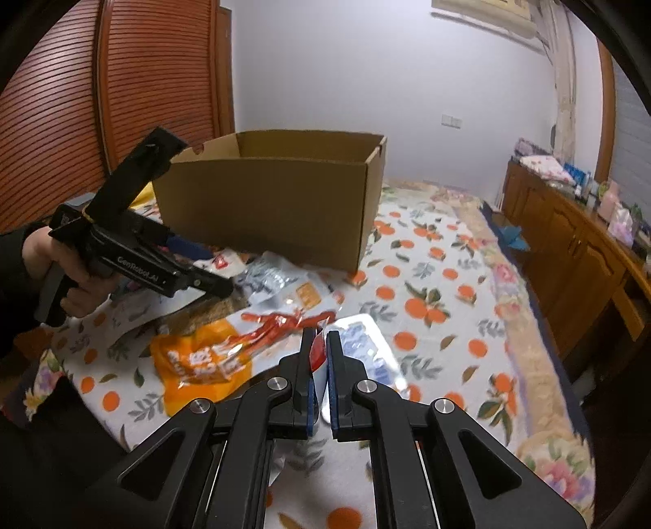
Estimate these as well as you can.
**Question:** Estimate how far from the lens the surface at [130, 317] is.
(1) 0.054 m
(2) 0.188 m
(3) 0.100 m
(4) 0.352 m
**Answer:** (2) 0.188 m

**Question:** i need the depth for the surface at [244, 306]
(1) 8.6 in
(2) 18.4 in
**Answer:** (1) 8.6 in

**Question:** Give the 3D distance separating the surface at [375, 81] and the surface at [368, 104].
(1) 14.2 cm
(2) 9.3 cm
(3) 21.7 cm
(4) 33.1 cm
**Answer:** (3) 21.7 cm

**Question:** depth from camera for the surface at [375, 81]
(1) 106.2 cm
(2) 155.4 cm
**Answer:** (2) 155.4 cm

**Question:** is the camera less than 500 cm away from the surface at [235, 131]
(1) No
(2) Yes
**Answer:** (2) Yes

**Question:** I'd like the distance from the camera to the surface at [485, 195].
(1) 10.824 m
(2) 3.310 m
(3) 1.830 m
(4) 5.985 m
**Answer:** (3) 1.830 m

